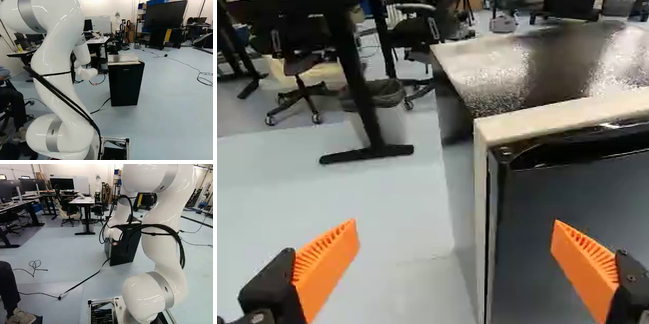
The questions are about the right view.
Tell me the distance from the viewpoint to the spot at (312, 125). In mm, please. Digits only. 1935
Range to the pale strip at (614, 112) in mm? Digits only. 275
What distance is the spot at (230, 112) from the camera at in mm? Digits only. 2282
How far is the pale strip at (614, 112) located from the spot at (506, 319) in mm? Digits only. 468
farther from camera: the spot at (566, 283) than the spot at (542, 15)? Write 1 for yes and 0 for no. 0
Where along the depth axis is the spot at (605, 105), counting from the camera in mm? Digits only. 289
